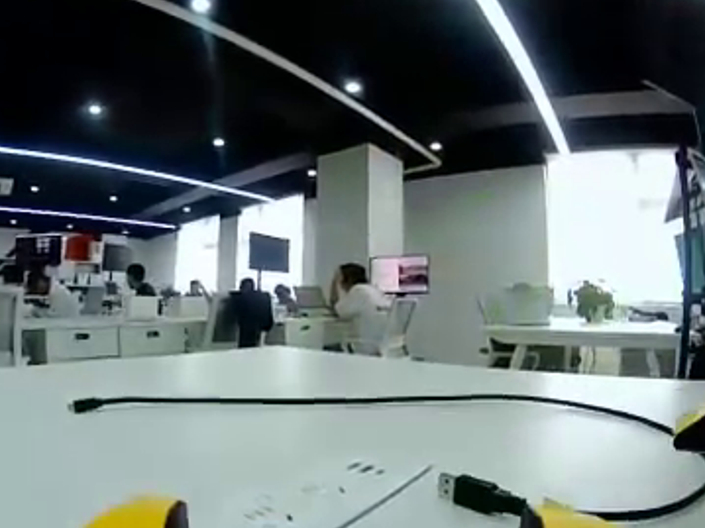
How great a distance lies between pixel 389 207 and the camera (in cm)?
452.6

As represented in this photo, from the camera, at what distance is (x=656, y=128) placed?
3.224 m

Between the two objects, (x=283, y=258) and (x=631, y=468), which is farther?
(x=283, y=258)

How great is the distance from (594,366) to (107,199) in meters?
6.823

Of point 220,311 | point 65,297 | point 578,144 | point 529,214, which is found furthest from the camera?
point 529,214

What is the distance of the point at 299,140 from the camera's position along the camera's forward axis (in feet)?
15.508

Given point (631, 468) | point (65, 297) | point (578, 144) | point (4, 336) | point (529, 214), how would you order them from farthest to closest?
1. point (529, 214)
2. point (578, 144)
3. point (65, 297)
4. point (4, 336)
5. point (631, 468)

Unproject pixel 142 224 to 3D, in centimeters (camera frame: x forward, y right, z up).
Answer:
(590.6, -327.8, 68.1)

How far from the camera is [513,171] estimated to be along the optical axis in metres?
4.624

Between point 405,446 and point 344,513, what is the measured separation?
0.382 ft

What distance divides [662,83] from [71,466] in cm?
416.3

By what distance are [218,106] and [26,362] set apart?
3131 millimetres

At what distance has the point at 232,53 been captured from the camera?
9.815 feet

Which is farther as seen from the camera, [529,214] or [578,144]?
[529,214]

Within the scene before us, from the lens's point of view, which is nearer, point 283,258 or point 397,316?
point 397,316

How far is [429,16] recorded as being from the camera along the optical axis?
2531 mm

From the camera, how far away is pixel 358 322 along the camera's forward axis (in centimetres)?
312.8

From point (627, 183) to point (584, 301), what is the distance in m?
1.963

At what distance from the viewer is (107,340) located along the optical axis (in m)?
1.777

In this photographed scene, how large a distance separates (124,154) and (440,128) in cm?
383.2

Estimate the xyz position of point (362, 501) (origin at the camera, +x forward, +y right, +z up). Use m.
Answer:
(0.199, 0.006, -0.128)

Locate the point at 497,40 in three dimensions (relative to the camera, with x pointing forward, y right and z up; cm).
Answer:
(224.6, 91.6, 144.0)

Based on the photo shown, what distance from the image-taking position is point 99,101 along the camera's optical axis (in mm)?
3276
